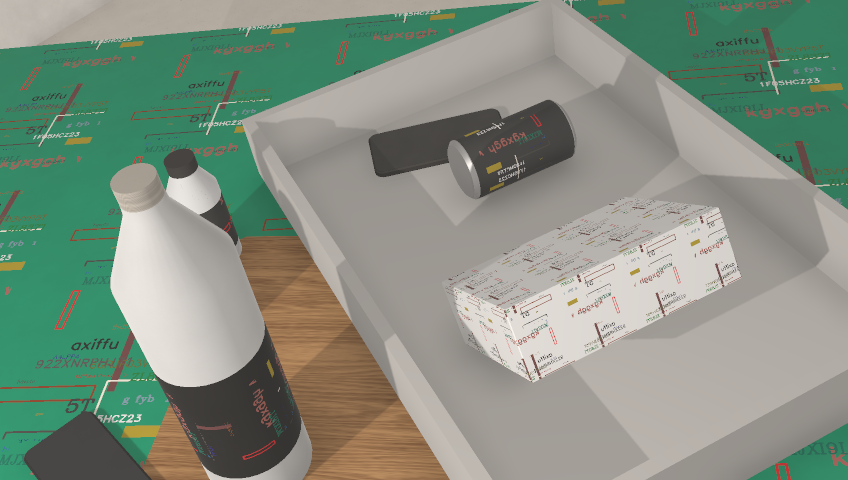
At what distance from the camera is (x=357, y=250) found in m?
1.01

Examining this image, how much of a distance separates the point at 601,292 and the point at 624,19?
1.962 feet

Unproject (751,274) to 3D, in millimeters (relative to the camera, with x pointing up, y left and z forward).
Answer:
(-31, -298, 902)

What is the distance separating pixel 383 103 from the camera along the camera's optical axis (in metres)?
1.14

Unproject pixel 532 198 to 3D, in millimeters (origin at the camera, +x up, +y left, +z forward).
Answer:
(43, -112, 1024)

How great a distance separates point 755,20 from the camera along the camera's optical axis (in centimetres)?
120.5

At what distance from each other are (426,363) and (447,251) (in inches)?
5.64

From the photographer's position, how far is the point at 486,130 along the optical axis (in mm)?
1011

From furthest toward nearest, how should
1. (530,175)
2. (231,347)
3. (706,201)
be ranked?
(530,175) > (706,201) > (231,347)

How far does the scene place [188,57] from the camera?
1.35 metres

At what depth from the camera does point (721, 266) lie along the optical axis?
788 mm

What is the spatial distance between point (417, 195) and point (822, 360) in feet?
1.43

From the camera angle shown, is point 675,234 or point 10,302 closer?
point 675,234

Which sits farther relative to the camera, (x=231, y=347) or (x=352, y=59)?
(x=352, y=59)

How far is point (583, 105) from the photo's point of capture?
1.13 m

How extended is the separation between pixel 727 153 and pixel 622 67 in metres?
0.17

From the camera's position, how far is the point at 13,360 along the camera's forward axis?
38.17 inches

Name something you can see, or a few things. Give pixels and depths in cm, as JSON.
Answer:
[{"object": "can", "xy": [512, 148], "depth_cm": 100.1}, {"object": "bottle", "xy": [204, 335], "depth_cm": 67.0}]
